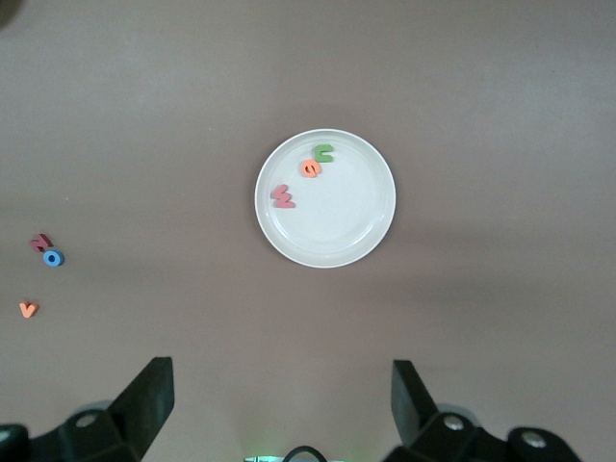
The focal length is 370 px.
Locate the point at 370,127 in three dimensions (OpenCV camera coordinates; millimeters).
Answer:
(84, -148, 524)

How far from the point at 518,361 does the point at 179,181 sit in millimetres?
613

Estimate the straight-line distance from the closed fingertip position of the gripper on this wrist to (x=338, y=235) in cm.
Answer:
40.3

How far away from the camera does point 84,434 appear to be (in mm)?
100

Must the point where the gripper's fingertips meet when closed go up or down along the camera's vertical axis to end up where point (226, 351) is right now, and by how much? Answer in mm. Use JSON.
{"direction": "down", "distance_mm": 136}

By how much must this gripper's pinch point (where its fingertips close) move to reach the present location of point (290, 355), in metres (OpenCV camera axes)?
(-0.022, 0.143, 0.448)

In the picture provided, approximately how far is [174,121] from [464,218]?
444mm

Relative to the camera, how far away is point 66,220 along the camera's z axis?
0.557 meters

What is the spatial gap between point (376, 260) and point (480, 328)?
209 mm

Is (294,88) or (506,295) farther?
(506,295)

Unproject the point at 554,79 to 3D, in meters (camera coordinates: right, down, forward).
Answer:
(0.337, -0.211, 0.508)

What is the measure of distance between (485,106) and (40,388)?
839mm

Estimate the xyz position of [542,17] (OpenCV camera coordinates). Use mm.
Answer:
(308, -285, 490)

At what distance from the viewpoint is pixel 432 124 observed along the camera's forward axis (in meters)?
0.523

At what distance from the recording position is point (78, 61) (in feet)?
1.647

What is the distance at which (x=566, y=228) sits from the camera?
0.559 m

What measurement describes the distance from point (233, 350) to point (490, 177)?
1.579 ft

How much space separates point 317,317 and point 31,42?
55.7 centimetres

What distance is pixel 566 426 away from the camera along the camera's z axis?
2.104 feet

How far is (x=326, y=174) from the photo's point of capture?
0.538 m

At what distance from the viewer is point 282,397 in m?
0.632

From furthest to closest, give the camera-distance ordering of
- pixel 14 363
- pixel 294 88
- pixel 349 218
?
1. pixel 14 363
2. pixel 349 218
3. pixel 294 88

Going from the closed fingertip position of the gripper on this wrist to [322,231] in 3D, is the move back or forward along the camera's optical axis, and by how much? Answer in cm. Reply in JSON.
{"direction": "forward", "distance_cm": 39.4}

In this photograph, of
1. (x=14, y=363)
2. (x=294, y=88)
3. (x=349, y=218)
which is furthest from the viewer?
(x=14, y=363)

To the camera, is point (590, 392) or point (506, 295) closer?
point (506, 295)

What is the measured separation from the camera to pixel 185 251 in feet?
1.868

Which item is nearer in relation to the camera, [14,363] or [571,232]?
[571,232]
